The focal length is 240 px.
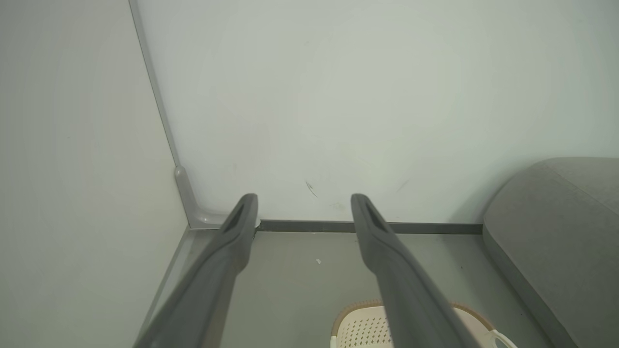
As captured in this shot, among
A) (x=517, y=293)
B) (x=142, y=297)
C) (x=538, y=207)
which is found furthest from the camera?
(x=517, y=293)

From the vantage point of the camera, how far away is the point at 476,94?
506 millimetres

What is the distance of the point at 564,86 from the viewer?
0.49 metres

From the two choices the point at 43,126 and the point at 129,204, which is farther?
the point at 129,204

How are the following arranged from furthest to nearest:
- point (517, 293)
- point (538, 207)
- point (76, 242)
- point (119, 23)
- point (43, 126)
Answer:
point (517, 293), point (538, 207), point (119, 23), point (76, 242), point (43, 126)

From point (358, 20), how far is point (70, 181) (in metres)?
0.51

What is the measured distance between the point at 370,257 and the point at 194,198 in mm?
653

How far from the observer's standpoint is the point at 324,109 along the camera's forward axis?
1.749 feet

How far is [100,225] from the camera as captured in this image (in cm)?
34.8

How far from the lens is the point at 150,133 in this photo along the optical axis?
47.1cm

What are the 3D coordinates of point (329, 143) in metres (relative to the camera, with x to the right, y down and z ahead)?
(0.051, -0.064, 0.581)

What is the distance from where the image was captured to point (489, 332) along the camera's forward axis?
38.4 cm

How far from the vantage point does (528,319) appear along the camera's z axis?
0.54m

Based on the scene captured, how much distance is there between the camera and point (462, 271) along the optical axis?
0.65 meters

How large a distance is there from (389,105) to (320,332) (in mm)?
518

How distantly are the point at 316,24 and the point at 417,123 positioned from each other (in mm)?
311

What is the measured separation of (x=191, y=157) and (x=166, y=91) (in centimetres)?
16.8

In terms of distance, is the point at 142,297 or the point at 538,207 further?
the point at 538,207

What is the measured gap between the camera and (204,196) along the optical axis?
2.197 feet

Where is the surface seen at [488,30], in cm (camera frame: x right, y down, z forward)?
(34.5, -26.7, 43.5)

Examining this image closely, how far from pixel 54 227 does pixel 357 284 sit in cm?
59.0

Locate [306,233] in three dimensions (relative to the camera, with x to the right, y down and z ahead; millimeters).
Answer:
(-4, 196, 734)
